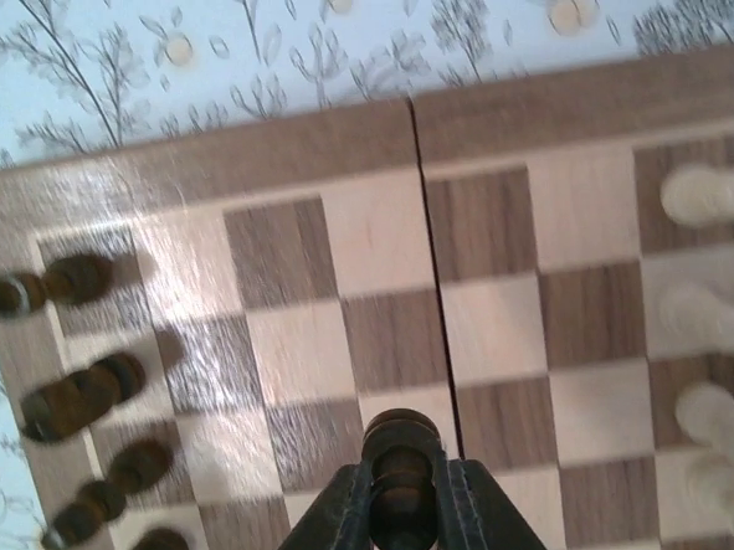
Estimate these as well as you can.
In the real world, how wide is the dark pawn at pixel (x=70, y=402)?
Roughly 1.4cm.

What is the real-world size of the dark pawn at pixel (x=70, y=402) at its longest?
Roughly 3.7cm.

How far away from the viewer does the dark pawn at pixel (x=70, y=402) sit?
Roughly 13.7cm.

